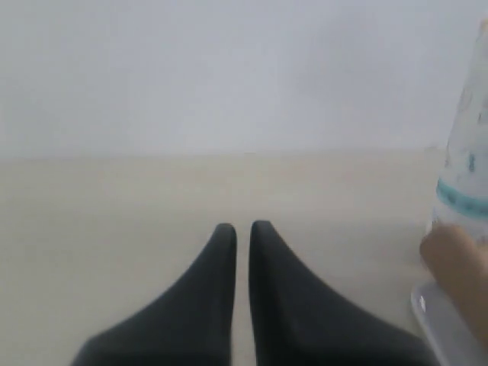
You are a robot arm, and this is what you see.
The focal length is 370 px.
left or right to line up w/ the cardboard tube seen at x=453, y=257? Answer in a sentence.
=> Relative to the end effector, the cardboard tube seen at x=453, y=257 falls on the right.
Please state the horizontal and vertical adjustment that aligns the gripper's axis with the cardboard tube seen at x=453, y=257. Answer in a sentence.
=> To line the gripper up with the cardboard tube seen at x=453, y=257 in its own frame, it should move 19.1 cm to the right and 12.8 cm down.
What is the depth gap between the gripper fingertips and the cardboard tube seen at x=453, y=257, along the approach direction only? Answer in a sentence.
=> Depth-wise, along the approach, the cardboard tube seen at x=453, y=257 lies in front of the fingers by 19.5 cm.
